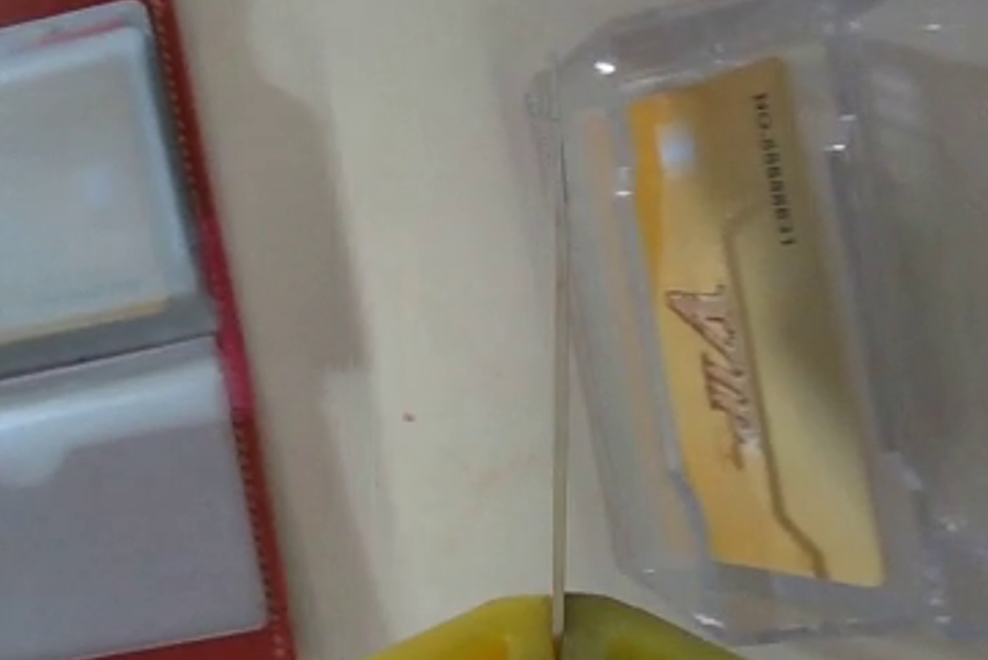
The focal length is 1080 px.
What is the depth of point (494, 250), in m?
0.22
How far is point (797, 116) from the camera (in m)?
0.17
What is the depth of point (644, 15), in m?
0.21
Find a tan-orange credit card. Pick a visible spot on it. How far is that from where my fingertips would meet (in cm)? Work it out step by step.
Where the fingertips would meet: pixel (560, 653), depth ≈ 9.4 cm
Tan-orange credit card: pixel (754, 338), depth ≈ 18.0 cm
Forward = object depth - fingertip depth = 18.0 - 9.4 = 8.6 cm
Right of the fingertips ≈ 3.4 cm
Down from the fingertips ≈ -2.2 cm
Distance = sqrt(forward^2 + right^2 + down^2) = sqrt(8.6^2 + 3.4^2 + (-2.2)^2) = 9.5 cm
